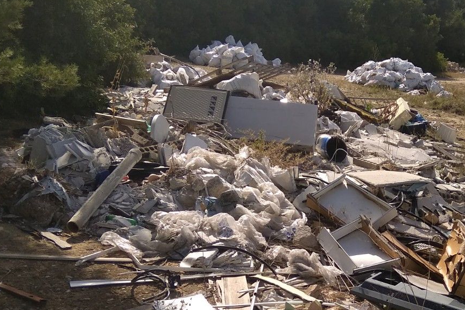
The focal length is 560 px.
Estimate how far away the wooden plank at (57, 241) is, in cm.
544.9
